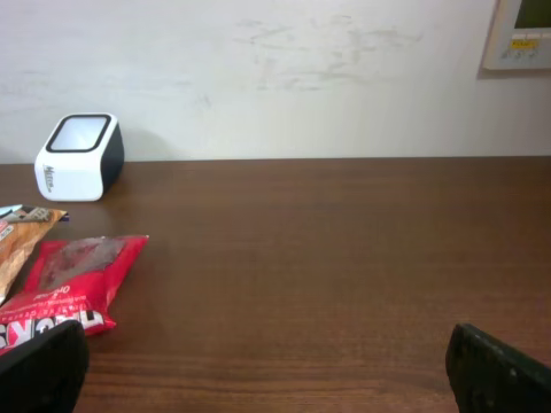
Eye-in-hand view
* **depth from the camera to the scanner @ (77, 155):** 48.1 centimeters
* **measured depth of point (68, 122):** 53.2 centimeters
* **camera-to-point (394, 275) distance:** 37.2 centimeters
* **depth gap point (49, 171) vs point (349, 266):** 9.5 centimeters
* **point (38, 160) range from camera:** 48.0 centimeters
